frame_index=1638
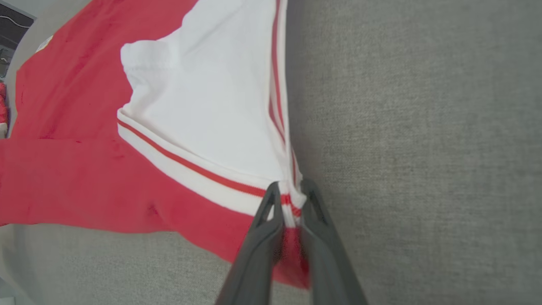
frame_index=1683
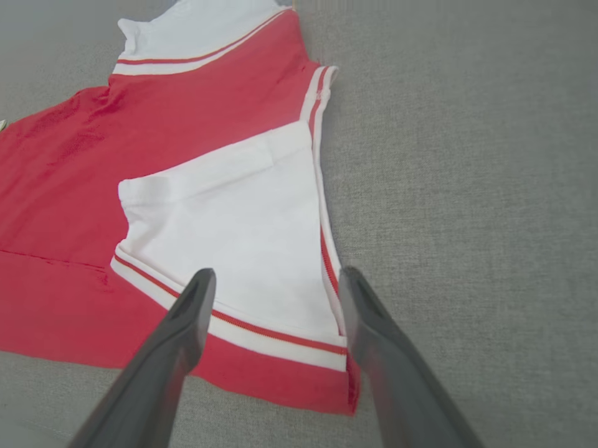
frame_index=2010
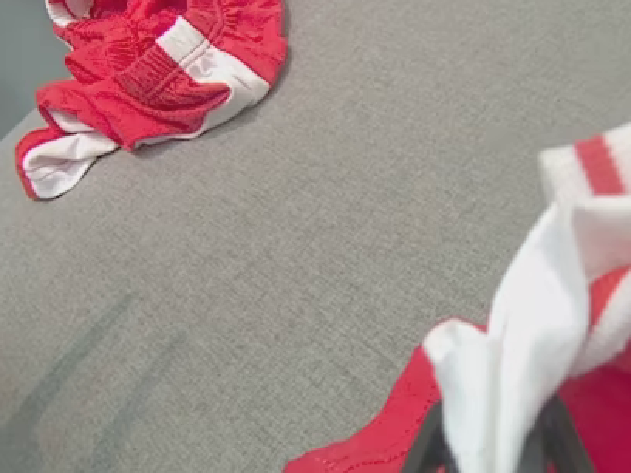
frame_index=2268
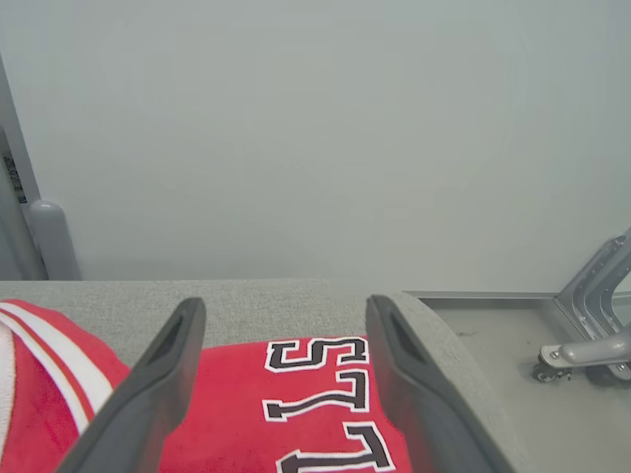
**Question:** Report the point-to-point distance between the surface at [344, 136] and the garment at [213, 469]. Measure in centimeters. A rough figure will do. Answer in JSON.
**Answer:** {"value_cm": 44}

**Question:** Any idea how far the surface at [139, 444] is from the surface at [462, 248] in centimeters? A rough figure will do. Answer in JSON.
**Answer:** {"value_cm": 72}

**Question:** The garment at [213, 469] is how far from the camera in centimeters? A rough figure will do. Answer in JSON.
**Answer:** {"value_cm": 18}

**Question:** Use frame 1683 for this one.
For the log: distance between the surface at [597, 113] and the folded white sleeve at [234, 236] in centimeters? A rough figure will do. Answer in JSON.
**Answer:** {"value_cm": 19}

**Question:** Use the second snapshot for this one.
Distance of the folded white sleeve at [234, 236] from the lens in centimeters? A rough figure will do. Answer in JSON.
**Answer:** {"value_cm": 18}

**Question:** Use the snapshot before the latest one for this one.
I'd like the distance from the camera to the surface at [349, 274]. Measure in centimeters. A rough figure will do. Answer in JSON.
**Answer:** {"value_cm": 30}

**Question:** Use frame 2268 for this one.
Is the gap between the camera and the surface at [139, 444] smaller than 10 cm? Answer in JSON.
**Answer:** {"value": true}

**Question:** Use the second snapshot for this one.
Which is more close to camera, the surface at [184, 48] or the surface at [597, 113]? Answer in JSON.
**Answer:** {"value": "surface at [597, 113]"}

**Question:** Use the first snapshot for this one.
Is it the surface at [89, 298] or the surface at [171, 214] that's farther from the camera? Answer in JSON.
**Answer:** {"value": "surface at [89, 298]"}

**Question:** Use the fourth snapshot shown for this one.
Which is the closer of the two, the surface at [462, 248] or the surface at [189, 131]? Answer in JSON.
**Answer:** {"value": "surface at [189, 131]"}

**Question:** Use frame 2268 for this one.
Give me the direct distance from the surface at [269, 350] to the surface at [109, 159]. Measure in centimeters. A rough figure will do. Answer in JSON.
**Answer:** {"value_cm": 40}

